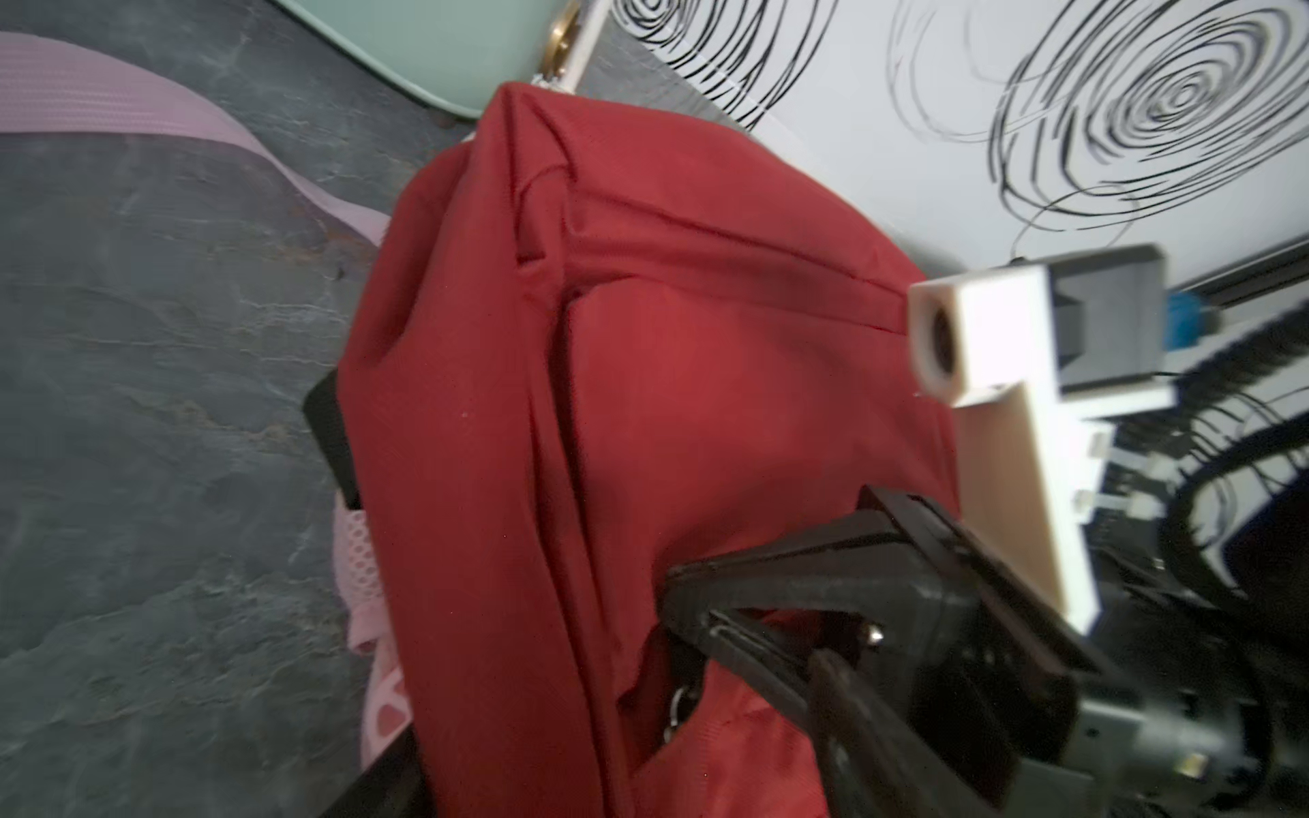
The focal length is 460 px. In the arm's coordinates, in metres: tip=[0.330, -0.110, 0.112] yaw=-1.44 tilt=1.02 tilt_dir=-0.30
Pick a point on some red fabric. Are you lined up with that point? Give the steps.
Red fabric: pixel (629, 382)
Going straight down, the gripper lands at: (496, 654)
Error right in the image ≈ 0.013 m
Error up in the image ≈ 0.081 m
Image right, in the arm's axes = (cos(yaw), sin(yaw)) = (cos(-1.44), sin(-1.44)) = (0.130, -0.991)
Image up, in the arm's axes = (-sin(yaw), cos(yaw)) = (0.991, 0.130)
Move = error right · image right + error up · image up = 0.013 · (0.130, -0.991) + 0.081 · (0.991, 0.130) = (0.082, -0.002) m
Target = tip + move = (0.330, -0.110) + (0.082, -0.002) = (0.412, -0.112) m
Length of the move = √(0.082² + (-0.002)²) = 0.082 m
Lined up (within 0.02 m)? 0.082 ≥ 0.02, so no
